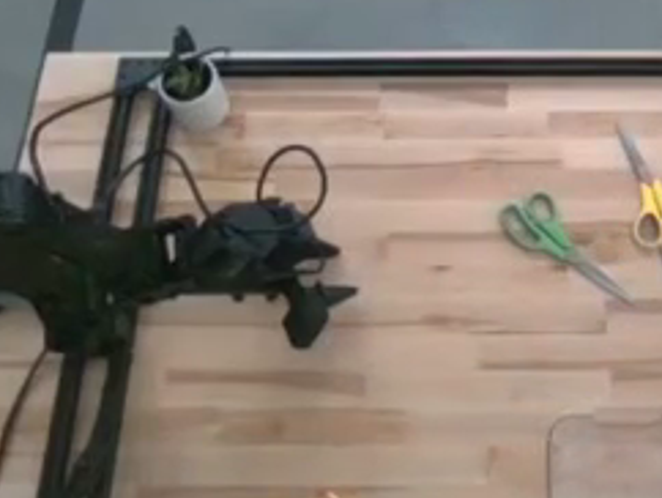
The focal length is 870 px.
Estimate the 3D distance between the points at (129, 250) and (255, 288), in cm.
15.7
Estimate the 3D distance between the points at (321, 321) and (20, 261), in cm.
30.4
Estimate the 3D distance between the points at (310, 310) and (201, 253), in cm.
13.5
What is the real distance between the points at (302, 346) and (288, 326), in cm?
2.7
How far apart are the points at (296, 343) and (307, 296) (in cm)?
5.4
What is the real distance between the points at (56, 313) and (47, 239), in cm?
15.6
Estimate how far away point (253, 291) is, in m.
0.97
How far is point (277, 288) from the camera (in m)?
0.99
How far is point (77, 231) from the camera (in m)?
0.79
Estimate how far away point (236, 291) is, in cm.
96.1
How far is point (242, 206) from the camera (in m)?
0.90
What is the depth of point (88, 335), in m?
0.93
